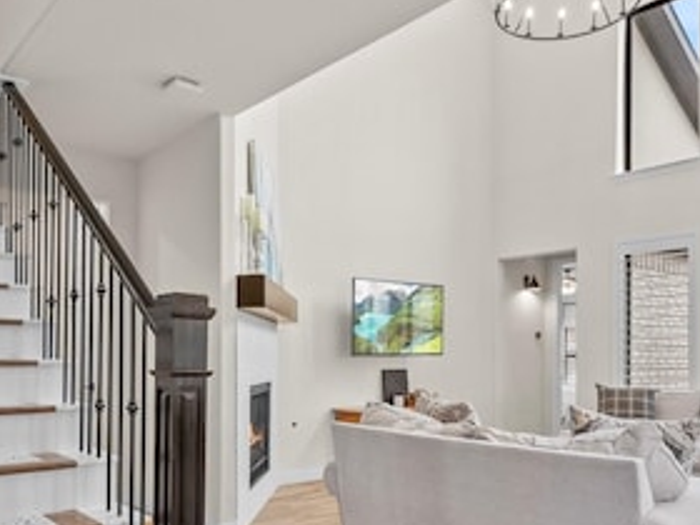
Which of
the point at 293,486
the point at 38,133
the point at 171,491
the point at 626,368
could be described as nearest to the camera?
the point at 171,491

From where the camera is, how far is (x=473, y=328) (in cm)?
821

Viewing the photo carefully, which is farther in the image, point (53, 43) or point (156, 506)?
point (53, 43)

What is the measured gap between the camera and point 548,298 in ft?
28.1

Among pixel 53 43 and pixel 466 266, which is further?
pixel 466 266

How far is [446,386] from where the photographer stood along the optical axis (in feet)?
25.5

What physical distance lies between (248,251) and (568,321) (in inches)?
204

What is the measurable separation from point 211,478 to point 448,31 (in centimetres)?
619

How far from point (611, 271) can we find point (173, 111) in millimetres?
5172

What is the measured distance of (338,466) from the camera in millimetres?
3558

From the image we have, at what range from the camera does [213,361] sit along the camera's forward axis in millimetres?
4197

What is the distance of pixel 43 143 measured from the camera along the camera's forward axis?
302 cm

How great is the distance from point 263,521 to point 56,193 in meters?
2.74

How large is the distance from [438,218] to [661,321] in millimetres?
2505

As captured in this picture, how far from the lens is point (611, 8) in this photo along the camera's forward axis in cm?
823

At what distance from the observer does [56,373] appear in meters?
2.92

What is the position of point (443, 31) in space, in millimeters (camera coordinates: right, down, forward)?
(1016, -2551, 8349)

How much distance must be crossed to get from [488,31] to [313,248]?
412cm

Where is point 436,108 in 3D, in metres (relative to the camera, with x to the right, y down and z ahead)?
(0.92, -1.65, 8.08)

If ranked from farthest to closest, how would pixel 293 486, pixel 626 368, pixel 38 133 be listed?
pixel 626 368
pixel 293 486
pixel 38 133

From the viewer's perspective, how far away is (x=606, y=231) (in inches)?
301

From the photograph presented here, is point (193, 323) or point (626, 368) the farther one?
point (626, 368)

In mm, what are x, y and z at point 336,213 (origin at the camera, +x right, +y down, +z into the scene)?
(-161, -435, 6830)
